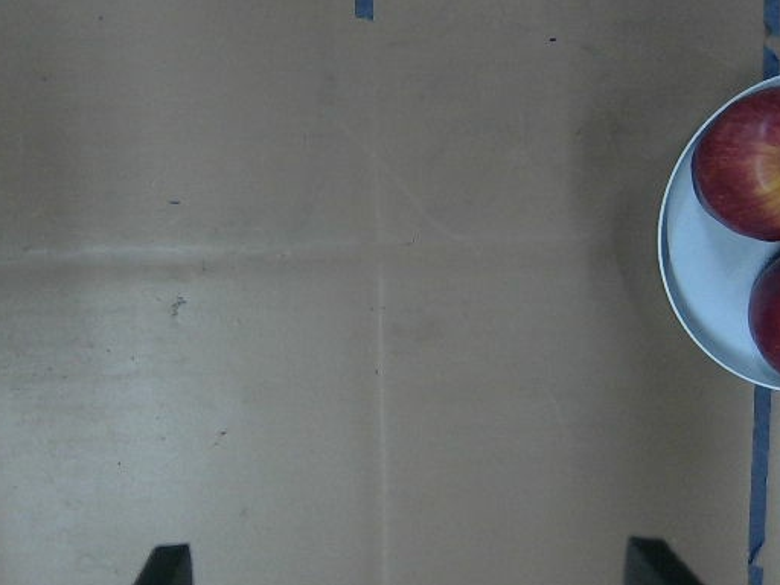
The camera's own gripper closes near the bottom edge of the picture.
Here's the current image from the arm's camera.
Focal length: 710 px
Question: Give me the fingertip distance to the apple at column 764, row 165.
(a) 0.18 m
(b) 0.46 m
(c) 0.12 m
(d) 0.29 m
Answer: (d) 0.29 m

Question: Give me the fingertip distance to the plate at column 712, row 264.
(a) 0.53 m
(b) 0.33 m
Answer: (b) 0.33 m

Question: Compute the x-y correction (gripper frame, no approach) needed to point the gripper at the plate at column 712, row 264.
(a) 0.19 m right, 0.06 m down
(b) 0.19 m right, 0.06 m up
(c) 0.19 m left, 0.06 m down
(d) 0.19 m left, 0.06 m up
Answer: (b) 0.19 m right, 0.06 m up

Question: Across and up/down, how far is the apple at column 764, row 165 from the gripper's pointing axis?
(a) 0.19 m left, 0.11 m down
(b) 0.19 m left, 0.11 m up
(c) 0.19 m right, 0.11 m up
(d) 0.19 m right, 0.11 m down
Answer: (c) 0.19 m right, 0.11 m up

